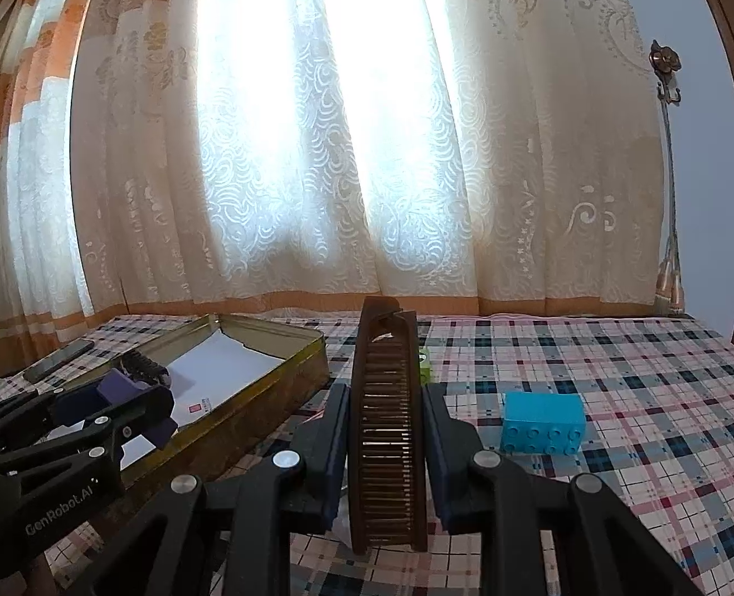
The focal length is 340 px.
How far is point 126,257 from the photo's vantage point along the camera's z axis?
0.60 meters

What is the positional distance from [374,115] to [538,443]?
432mm

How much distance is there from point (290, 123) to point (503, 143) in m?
0.31

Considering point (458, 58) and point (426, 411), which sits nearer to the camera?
point (426, 411)

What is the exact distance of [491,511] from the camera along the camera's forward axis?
0.197 feet

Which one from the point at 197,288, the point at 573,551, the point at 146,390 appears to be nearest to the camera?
the point at 573,551

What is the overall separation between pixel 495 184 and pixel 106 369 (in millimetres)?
538

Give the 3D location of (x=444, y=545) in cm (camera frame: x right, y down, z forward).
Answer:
(4.3, 14.2, 15.5)

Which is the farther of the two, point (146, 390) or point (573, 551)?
point (146, 390)

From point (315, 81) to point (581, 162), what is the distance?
385 millimetres

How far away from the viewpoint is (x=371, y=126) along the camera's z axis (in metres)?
0.43

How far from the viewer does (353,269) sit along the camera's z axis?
0.51 meters

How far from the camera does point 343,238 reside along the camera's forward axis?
1.619ft

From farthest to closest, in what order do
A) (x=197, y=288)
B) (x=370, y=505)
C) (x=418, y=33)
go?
1. (x=197, y=288)
2. (x=418, y=33)
3. (x=370, y=505)

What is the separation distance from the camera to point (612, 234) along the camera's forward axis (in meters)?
0.40

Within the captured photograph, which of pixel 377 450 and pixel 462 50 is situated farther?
pixel 462 50

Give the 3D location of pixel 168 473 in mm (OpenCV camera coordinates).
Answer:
(-134, 115, 179)

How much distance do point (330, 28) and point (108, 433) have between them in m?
0.54

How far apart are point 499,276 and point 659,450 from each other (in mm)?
333

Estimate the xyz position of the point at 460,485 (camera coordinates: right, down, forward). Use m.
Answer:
(0.022, 0.045, 0.071)

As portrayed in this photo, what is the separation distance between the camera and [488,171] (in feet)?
1.40

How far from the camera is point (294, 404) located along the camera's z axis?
0.30 meters

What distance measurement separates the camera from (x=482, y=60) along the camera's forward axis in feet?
1.21
